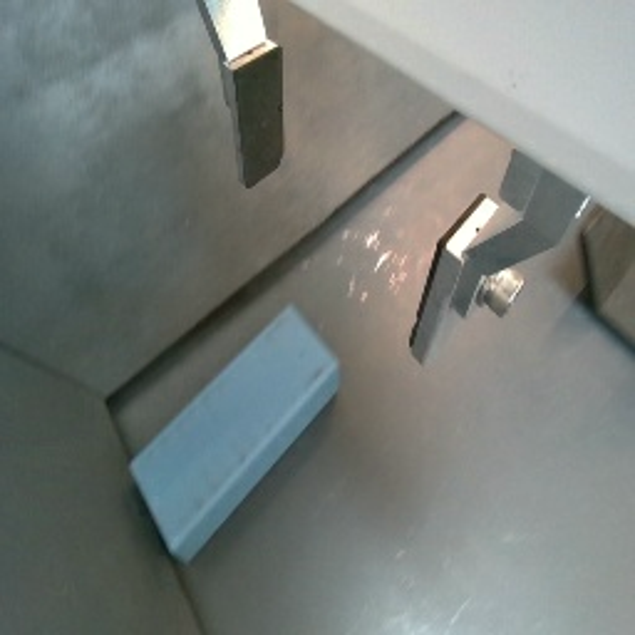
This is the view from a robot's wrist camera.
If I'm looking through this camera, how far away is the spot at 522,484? 0.195 metres
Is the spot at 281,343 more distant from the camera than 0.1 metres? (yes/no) Yes
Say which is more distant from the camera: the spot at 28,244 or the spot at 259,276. The spot at 259,276
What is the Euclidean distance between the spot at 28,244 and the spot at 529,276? 0.290 metres
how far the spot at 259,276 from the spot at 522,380 0.164 metres
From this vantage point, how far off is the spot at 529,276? 0.248 metres
